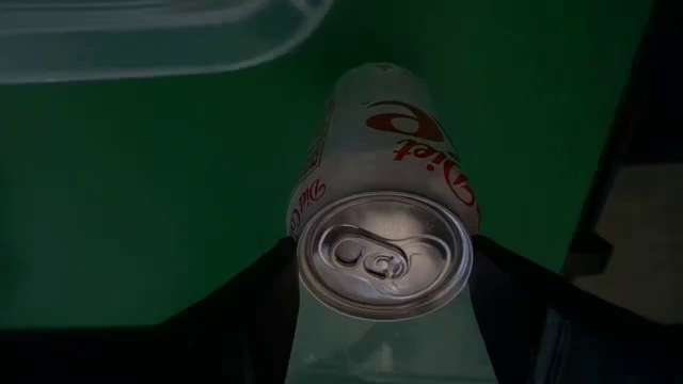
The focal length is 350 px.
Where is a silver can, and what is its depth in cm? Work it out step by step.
Location: (382, 218)
Edge pixels: (302, 176), (478, 212)
Size in pixels = √((478 − 302)² + (212 − 176)²) = 180 px
Real size ≈ 5.5 cm
Depth = focal length × real size / size in pixels = 350 × 5.5 / 180 = 10.7 cm
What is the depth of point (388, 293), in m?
0.106
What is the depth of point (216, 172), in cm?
25.0
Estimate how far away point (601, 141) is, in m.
0.248
